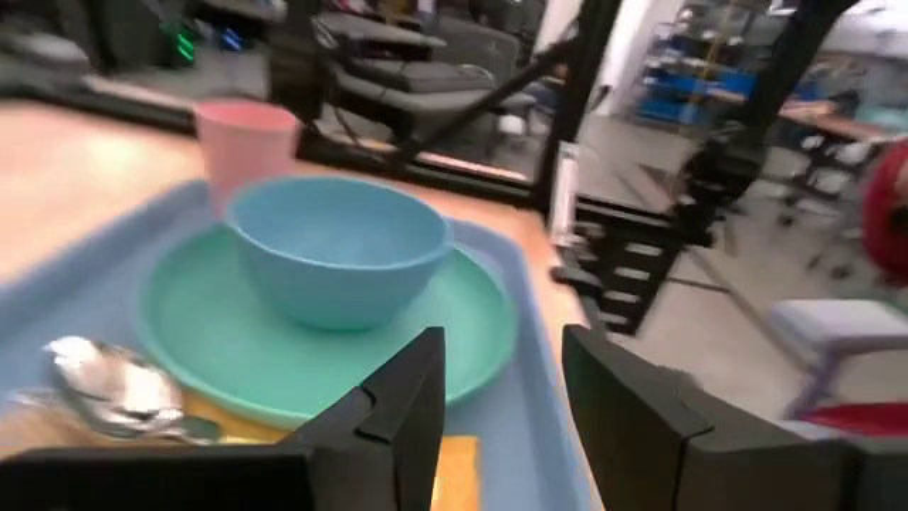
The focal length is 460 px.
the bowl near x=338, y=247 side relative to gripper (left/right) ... Left
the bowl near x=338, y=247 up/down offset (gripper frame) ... 6.3 cm down
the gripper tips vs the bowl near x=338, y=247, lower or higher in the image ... Lower
